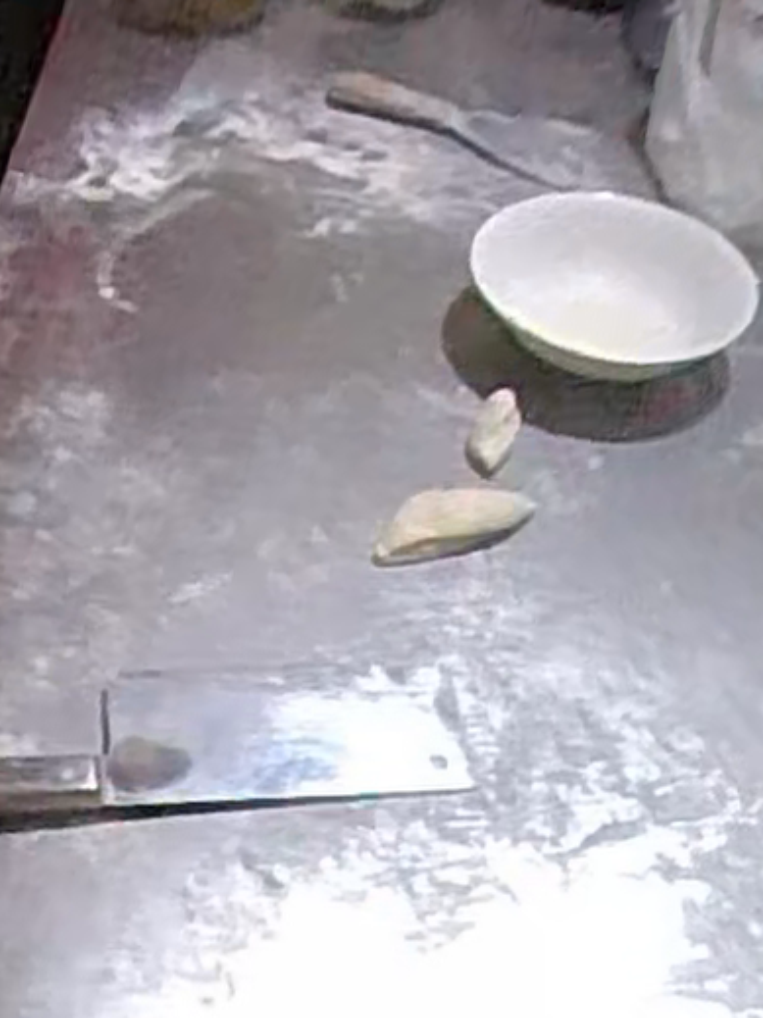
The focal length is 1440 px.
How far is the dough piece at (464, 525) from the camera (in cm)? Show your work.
Edge pixels: (380, 534), (536, 508)
Physical size ≈ 8.9 cm
Size in the image = √((536 − 380)² + (534 − 508)²) = 158 px
Depth = focal length × physical size ÷ size in the image = 1440 × 8.9 ÷ 158 = 81.1 cm
